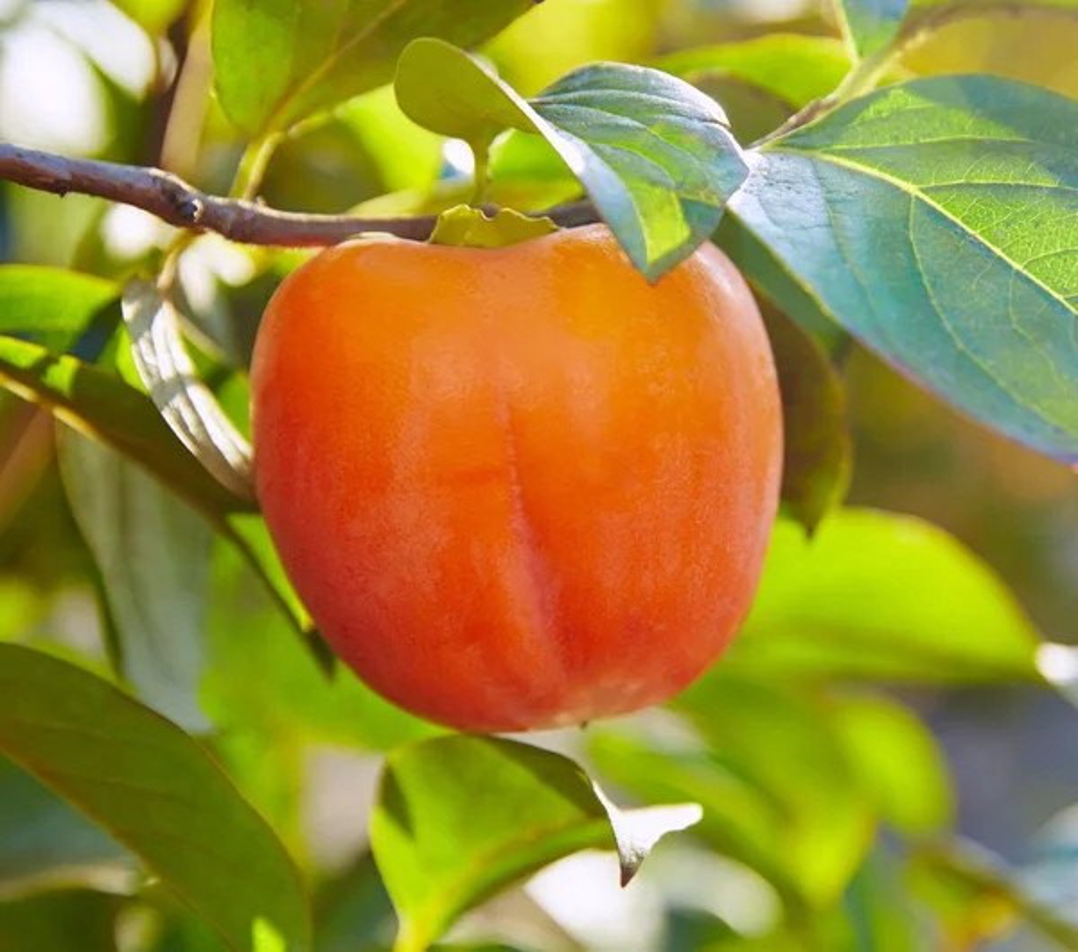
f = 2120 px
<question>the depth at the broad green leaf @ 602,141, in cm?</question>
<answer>~26.1 cm.</answer>
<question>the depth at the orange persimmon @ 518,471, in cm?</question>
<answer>~27.5 cm.</answer>
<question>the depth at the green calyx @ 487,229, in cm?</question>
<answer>~29.1 cm.</answer>
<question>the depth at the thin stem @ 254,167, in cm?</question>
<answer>~32.7 cm.</answer>
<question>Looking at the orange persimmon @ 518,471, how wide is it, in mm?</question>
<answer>~70 mm.</answer>
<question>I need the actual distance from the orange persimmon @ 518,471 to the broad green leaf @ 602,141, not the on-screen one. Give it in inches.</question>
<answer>~1.7 in.</answer>
